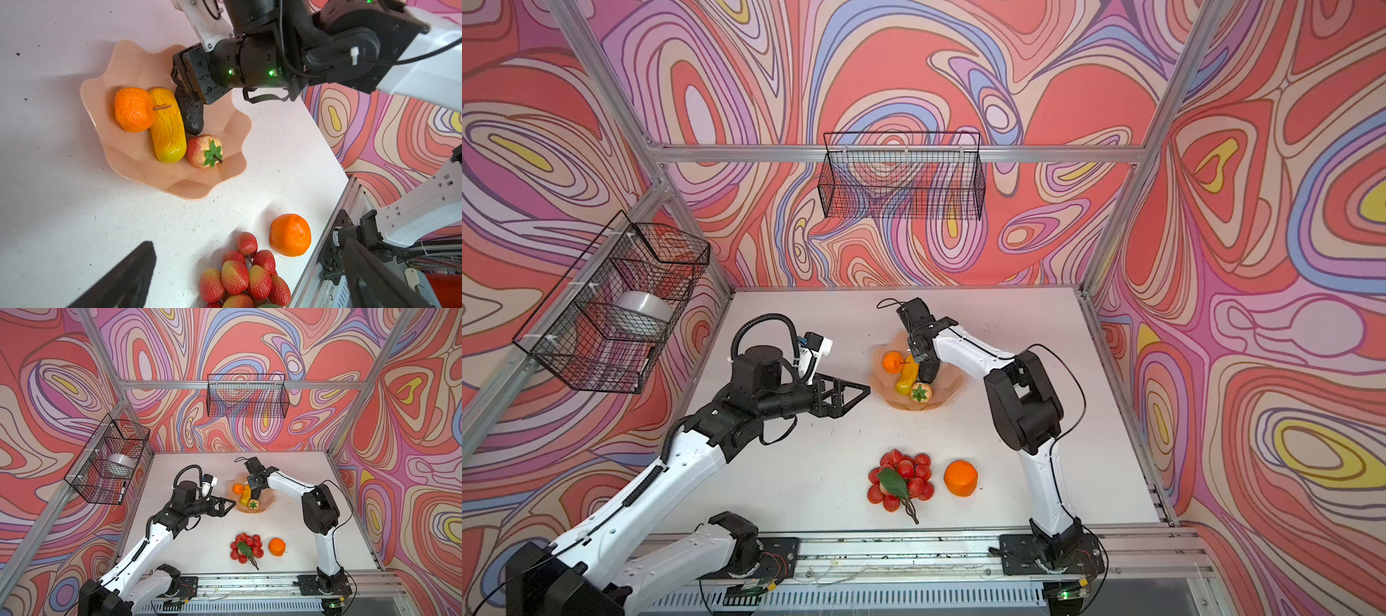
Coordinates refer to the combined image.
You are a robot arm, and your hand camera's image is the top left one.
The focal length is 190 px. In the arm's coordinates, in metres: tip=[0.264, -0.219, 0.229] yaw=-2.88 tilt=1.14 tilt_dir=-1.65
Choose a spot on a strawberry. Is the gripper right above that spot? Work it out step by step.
Strawberry: pixel (203, 151)
Spot straight below the gripper: (143, 266)
Offset right in the picture ≈ 0.041 m
Offset up in the picture ≈ 0.144 m
Picture right, in the arm's axes = (cos(yaw), sin(yaw)) = (cos(-2.88), sin(-2.88)) = (-0.966, -0.259)
Picture up, in the arm's axes = (-sin(yaw), cos(yaw)) = (0.259, -0.966)
Move = offset right × picture right + offset up × picture up = 0.041 × (-0.966, -0.259) + 0.144 × (0.259, -0.966) = (-0.002, -0.150) m
New position = tip + move = (0.264, -0.219) + (-0.002, -0.150) = (0.262, -0.369) m
Distance to move = √((-0.002)² + (-0.150)²) = 0.150 m
Lined up (within 0.02 m)? 0.150 ≥ 0.02, so no
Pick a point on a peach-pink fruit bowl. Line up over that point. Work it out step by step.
Peach-pink fruit bowl: pixel (125, 66)
Spot straight below the gripper: (143, 266)
Offset right in the picture ≈ -0.096 m
Offset up in the picture ≈ 0.238 m
Picture right, in the arm's axes = (cos(yaw), sin(yaw)) = (cos(-2.88), sin(-2.88)) = (-0.966, -0.259)
Picture up, in the arm's axes = (-sin(yaw), cos(yaw)) = (0.259, -0.966)
Move = offset right × picture right + offset up × picture up = -0.096 × (-0.966, -0.259) + 0.238 × (0.259, -0.966) = (0.154, -0.205) m
New position = tip + move = (0.264, -0.219) + (0.154, -0.205) = (0.418, -0.424) m
Distance to move = √(0.154² + (-0.205)²) = 0.256 m
Lined up before the move (within 0.02 m)? 0.256 ≥ 0.02, so no
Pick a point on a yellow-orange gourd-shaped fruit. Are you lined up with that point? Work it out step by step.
Yellow-orange gourd-shaped fruit: pixel (167, 125)
Spot straight below the gripper: (143, 266)
Offset right in the picture ≈ -0.020 m (measured parallel to the ground, though from here the point appears right of the landing spot)
Offset up in the picture ≈ 0.169 m
Picture right, in the arm's axes = (cos(yaw), sin(yaw)) = (cos(-2.88), sin(-2.88)) = (-0.966, -0.259)
Picture up, in the arm's axes = (-sin(yaw), cos(yaw)) = (0.259, -0.966)
Move = offset right × picture right + offset up × picture up = -0.020 × (-0.966, -0.259) + 0.169 × (0.259, -0.966) = (0.063, -0.158) m
New position = tip + move = (0.264, -0.219) + (0.063, -0.158) = (0.327, -0.377) m
Distance to move = √(0.063² + (-0.158)²) = 0.170 m
Lined up (within 0.02 m)? 0.170 ≥ 0.02, so no
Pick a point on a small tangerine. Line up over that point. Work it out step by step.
Small tangerine: pixel (133, 109)
Spot straight below the gripper: (143, 266)
Offset right in the picture ≈ -0.068 m
Offset up in the picture ≈ 0.164 m
Picture right, in the arm's axes = (cos(yaw), sin(yaw)) = (cos(-2.88), sin(-2.88)) = (-0.966, -0.259)
Picture up, in the arm's axes = (-sin(yaw), cos(yaw)) = (0.259, -0.966)
Move = offset right × picture right + offset up × picture up = -0.068 × (-0.966, -0.259) + 0.164 × (0.259, -0.966) = (0.108, -0.141) m
New position = tip + move = (0.264, -0.219) + (0.108, -0.141) = (0.372, -0.360) m
Distance to move = √(0.108² + (-0.141)²) = 0.178 m
Lined up before the move (within 0.02 m)? 0.178 ≥ 0.02, so no
